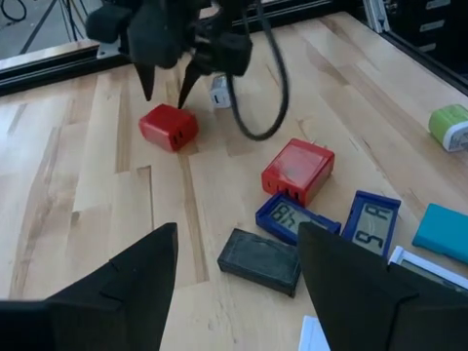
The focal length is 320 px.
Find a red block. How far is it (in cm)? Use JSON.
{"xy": [298, 171], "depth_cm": 28.1}
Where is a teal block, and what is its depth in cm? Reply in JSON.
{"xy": [454, 234], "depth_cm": 22.9}
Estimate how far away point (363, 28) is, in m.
0.50
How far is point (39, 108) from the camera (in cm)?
50.6
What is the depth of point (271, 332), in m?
0.22
